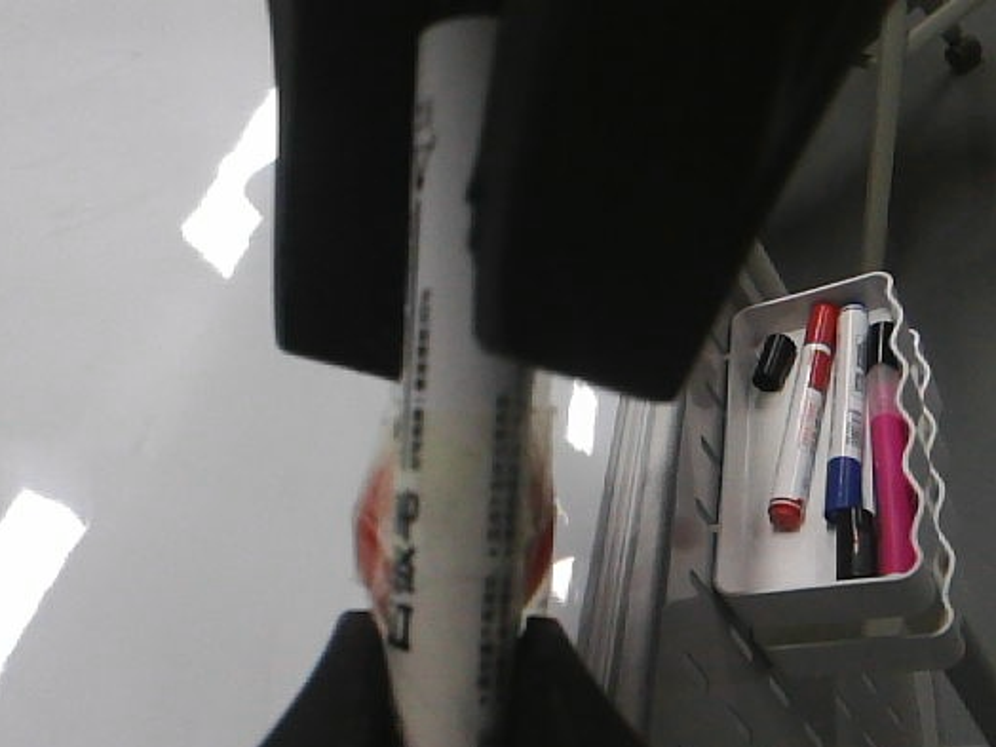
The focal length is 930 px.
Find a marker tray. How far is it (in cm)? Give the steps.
Location: (816, 622)
Opposite edges: (722, 486), (936, 467)
Span in pixels = sqrt((936 - 722)^2 + (486 - 467)^2) = 215 px
Physical span: about 10.2 cm
Depth = focal length * physical span / span in pixels = 930 * 10.2 / 215 = 44.1 cm
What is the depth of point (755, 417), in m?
0.54
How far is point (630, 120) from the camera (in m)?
0.08
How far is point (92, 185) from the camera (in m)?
0.33
